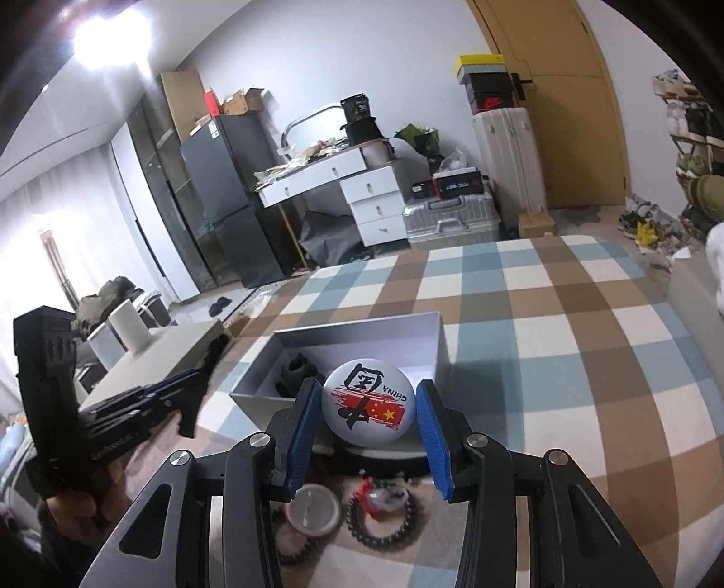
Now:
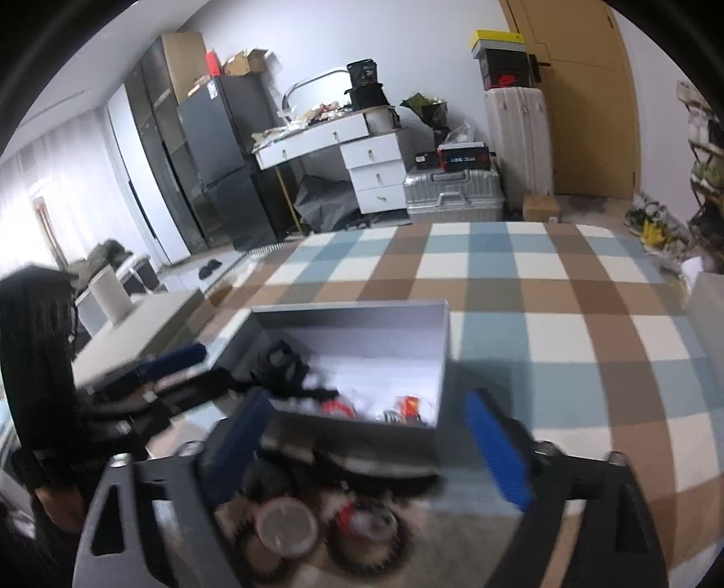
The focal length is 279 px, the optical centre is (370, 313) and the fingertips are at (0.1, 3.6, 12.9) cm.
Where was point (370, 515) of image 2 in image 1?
[385, 491]
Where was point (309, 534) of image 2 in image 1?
[332, 514]
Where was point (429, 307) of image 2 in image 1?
[423, 317]
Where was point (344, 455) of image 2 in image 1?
[360, 445]
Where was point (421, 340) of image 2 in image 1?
[418, 346]
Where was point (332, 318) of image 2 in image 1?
[343, 335]
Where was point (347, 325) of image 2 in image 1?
[356, 340]
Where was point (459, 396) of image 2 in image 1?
[458, 391]
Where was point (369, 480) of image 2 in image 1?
[384, 464]
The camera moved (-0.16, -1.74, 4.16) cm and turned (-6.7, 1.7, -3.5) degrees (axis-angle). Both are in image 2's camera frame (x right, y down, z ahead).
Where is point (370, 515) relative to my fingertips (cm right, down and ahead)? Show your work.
Same point in image 1: (385, 491)
Lens distortion: too large to triangulate
Depth by eye ~ 13.1 cm
Right of the camera ~ 0.0 cm
Down from the camera ~ 11.7 cm
From the fingertips = (right, down, depth) - fingertips = (0.0, 11.7, 13.1) - (0.1, 3.6, 12.9) = (-0.1, 8.1, 0.2) cm
Would closing now pinch that exact spot? no
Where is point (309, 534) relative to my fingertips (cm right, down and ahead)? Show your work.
Same point in image 1: (332, 514)
Lens distortion: too large to triangulate
Depth by eye ~ 12.9 cm
Right of the camera ~ -3.8 cm
Down from the camera ~ 13.6 cm
From the fingertips = (right, down, depth) - fingertips = (-3.8, 13.6, 12.9) - (0.1, 3.6, 12.9) = (-3.9, 10.0, 0.0) cm
Would closing now pinch that exact spot? no
